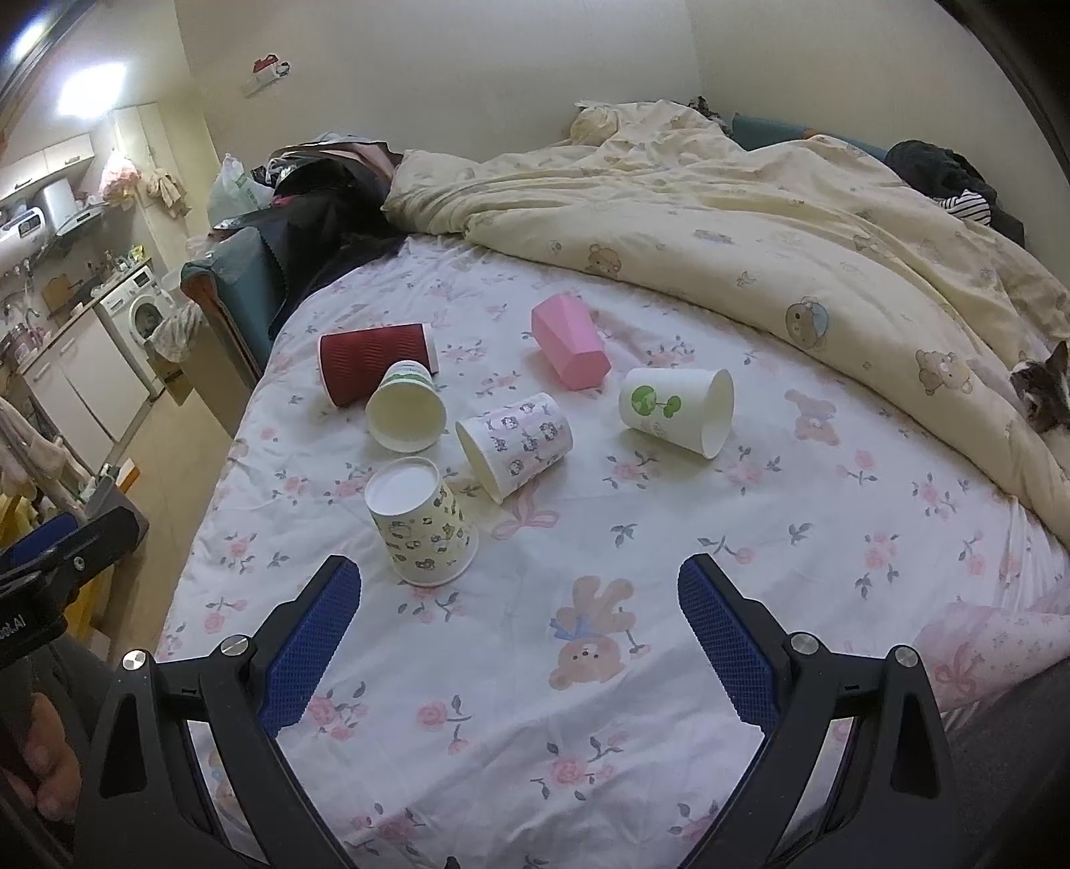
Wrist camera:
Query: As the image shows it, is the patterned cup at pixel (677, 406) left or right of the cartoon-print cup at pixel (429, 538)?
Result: Right
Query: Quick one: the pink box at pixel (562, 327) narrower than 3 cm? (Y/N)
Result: N
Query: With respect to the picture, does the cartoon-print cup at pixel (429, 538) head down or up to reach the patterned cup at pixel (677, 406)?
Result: Up
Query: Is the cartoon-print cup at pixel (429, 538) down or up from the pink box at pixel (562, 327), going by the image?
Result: Down
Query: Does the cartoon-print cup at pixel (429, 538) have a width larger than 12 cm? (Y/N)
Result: N
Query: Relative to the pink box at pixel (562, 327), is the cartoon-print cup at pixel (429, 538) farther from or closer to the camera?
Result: Closer
